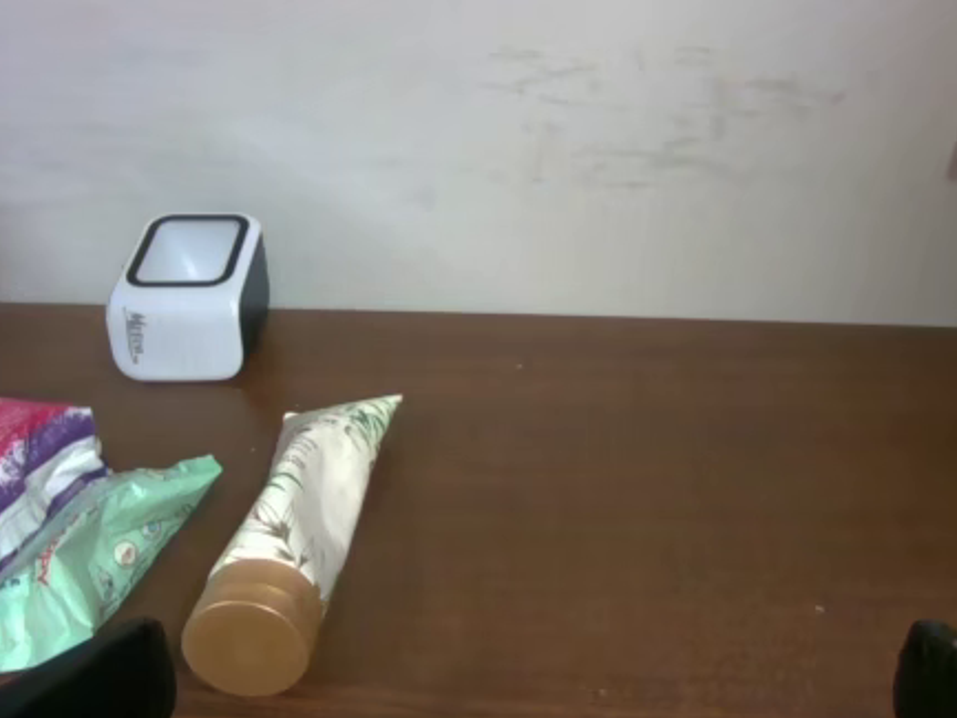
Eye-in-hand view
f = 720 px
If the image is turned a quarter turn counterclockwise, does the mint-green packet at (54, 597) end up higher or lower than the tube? Lower
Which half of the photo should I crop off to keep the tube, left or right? Right
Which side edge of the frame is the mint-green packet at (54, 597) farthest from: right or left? Right
